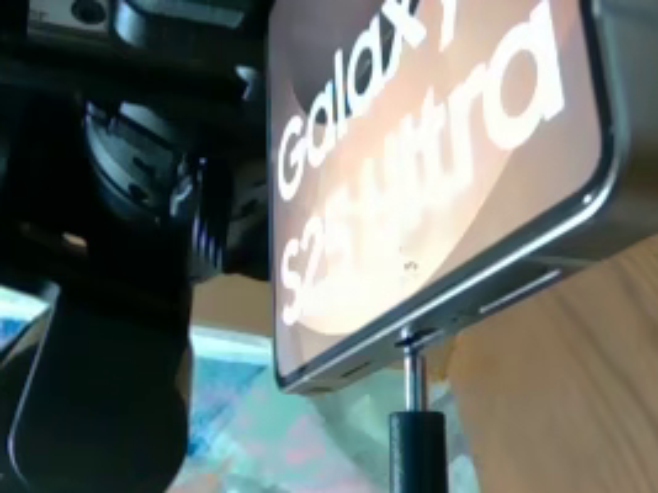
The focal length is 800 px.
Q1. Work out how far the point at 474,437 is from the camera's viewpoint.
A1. About 72.1 cm.

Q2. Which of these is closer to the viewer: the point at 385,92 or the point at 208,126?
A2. The point at 385,92.

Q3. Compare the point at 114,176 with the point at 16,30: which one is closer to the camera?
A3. The point at 16,30.

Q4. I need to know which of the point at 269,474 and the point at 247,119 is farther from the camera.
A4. The point at 269,474.

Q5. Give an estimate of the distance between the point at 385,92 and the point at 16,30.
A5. About 8.8 cm.

